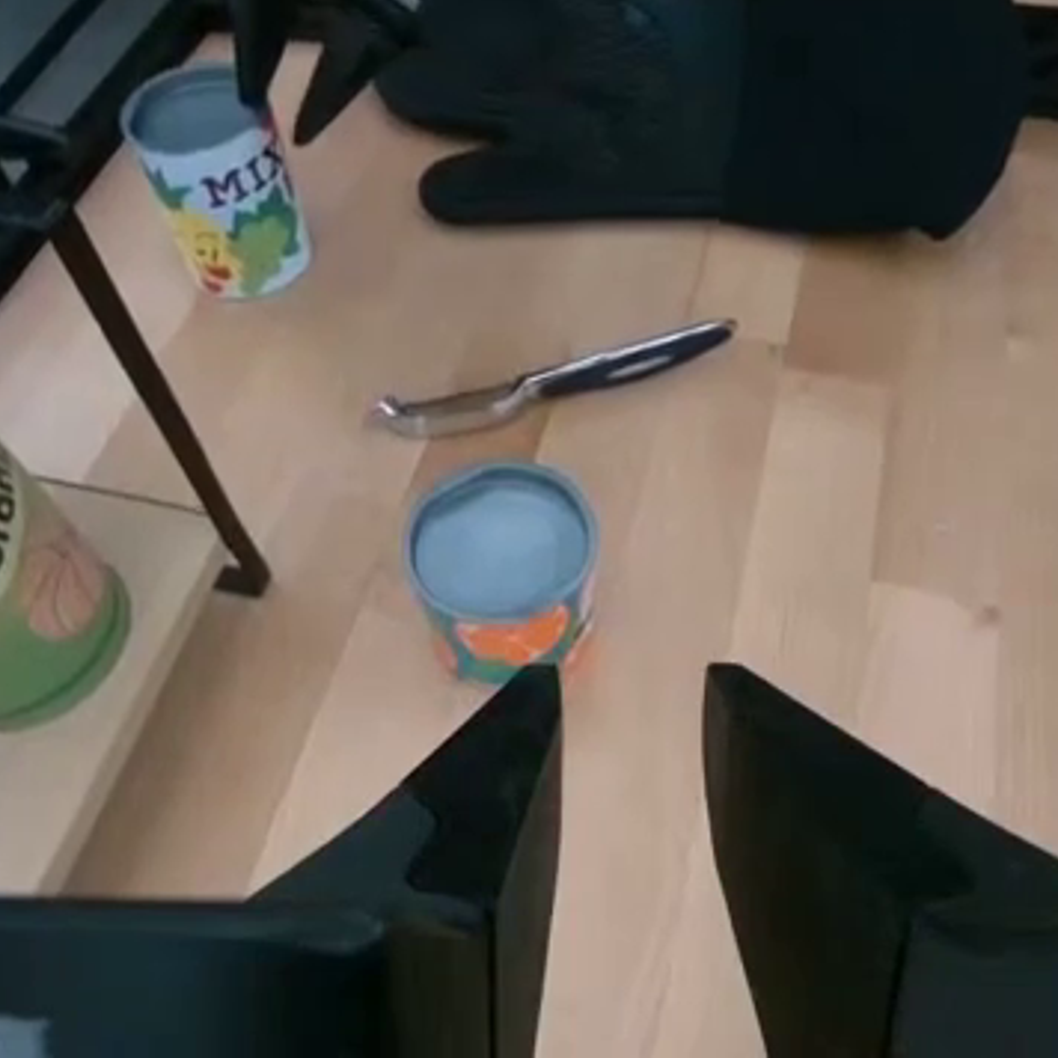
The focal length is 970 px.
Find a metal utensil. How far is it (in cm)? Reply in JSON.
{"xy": [560, 378], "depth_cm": 41.3}
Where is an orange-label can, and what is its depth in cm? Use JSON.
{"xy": [503, 572], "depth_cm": 31.9}
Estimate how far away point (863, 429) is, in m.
0.406
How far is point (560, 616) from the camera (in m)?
0.312
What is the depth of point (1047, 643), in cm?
34.9
